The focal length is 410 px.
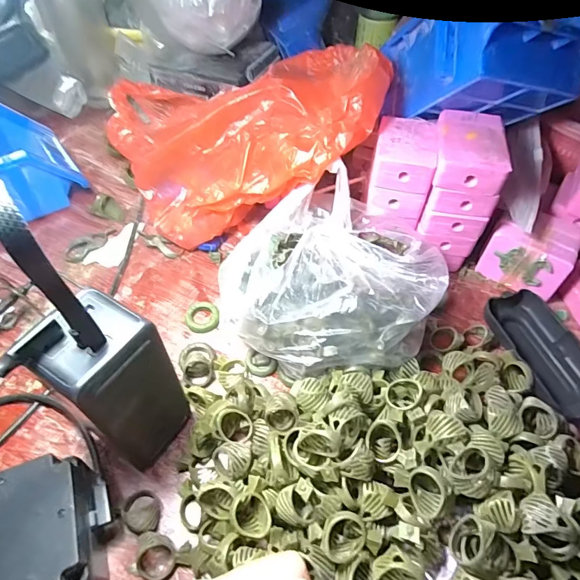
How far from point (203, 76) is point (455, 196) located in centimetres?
32.0

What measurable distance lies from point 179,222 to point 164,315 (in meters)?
0.09

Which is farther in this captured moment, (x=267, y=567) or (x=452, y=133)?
(x=452, y=133)

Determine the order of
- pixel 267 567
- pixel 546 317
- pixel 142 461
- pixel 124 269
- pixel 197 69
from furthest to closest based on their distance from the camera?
pixel 197 69 > pixel 124 269 > pixel 546 317 > pixel 142 461 > pixel 267 567

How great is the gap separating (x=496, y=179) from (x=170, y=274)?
303mm

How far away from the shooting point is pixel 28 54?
1.904 feet

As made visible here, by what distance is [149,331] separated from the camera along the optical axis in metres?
0.22

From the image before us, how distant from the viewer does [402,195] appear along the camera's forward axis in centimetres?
36.2

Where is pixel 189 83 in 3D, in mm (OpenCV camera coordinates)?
(-119, -243, 487)

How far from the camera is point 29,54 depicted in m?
0.58

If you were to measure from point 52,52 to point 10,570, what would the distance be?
63.0 cm

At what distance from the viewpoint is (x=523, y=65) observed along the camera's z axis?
307 mm

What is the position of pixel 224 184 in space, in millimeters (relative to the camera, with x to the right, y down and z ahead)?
(-61, -98, 387)

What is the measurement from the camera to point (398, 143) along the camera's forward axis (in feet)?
1.15

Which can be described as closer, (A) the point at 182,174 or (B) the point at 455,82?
(B) the point at 455,82

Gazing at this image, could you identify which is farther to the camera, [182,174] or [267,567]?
[182,174]

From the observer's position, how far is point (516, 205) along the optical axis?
0.36 meters

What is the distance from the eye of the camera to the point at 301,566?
20.5cm

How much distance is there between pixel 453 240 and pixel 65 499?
0.36 meters

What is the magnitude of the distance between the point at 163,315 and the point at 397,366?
0.692ft

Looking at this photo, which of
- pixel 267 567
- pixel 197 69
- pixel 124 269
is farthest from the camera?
pixel 197 69

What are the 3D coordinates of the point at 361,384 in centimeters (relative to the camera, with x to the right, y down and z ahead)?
(5.0, 6.6, 28.8)

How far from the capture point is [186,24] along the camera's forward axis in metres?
0.44
